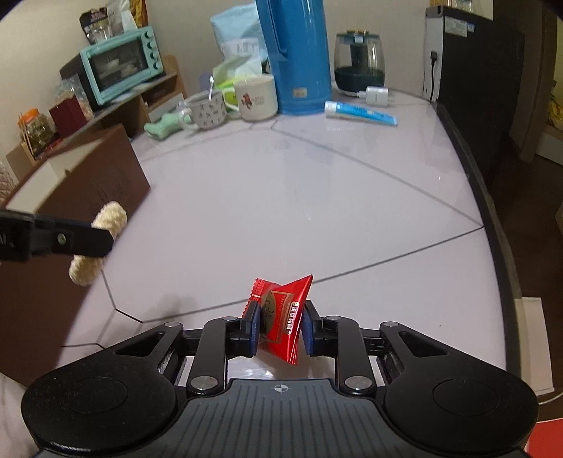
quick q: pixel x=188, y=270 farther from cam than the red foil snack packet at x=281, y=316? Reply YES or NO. YES
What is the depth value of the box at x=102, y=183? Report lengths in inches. 10.7 in
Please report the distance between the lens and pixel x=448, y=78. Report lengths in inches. 21.8 in
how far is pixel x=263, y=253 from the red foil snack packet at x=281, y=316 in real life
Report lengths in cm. 14.2 cm
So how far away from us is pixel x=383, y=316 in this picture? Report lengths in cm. 20.5 cm
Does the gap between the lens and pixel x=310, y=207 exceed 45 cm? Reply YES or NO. NO
